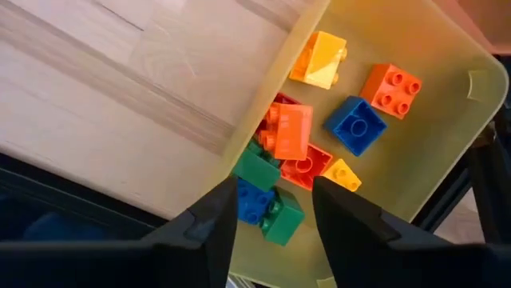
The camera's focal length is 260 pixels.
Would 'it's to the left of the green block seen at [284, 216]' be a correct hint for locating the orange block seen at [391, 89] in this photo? no
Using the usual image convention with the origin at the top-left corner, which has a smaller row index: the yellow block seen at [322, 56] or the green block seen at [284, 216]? the yellow block
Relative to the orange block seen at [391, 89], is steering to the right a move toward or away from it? toward
